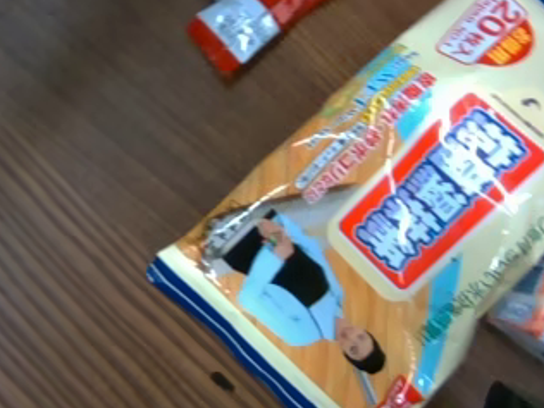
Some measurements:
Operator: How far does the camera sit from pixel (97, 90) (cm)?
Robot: About 25.7 cm.
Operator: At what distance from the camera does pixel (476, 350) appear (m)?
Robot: Estimated at 0.290 m.
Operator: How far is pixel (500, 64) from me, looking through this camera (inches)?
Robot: Its depth is about 9.8 in.
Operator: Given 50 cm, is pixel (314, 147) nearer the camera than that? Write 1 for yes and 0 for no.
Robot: 1
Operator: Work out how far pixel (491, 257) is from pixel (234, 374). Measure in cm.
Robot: About 12.4 cm.
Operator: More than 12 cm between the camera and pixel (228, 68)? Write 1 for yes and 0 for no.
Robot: 1
